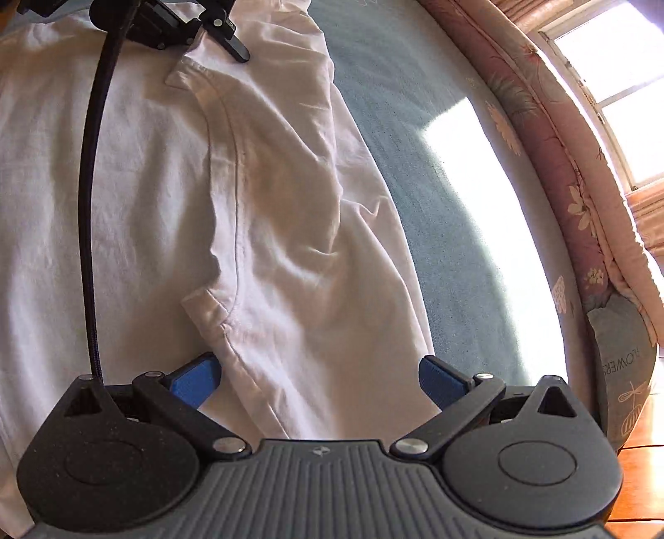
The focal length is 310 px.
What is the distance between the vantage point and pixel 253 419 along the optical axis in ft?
0.43

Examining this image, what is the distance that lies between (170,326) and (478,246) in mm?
292

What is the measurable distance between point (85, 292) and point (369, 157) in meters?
0.22

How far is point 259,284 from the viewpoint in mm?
153

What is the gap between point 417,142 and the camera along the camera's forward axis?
0.29 metres

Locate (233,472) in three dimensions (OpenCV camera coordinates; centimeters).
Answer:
(-1.6, 3.4, 4.7)

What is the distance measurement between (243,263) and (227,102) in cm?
11.1

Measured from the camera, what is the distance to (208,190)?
0.15 metres

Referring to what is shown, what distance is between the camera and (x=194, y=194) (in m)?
0.15

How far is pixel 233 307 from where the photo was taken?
0.449 ft

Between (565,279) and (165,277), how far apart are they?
707 millimetres

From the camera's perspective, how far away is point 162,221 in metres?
0.13

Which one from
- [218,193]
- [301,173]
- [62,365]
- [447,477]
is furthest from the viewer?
[301,173]

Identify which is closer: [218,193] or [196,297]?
[196,297]

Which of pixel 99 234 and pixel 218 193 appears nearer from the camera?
pixel 99 234

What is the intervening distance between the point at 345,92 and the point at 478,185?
20.9 centimetres

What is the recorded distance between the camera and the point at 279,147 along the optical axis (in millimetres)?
174

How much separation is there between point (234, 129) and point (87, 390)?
0.524ft

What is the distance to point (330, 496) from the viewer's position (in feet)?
0.14

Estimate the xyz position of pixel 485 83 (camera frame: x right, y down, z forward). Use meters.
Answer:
(0.461, -0.561, 0.638)

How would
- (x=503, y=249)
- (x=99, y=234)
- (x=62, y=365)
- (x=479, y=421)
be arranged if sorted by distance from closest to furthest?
(x=479, y=421) < (x=62, y=365) < (x=99, y=234) < (x=503, y=249)

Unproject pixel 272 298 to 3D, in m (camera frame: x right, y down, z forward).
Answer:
(-0.024, 0.007, 0.155)

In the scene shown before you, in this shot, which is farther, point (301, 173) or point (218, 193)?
point (301, 173)
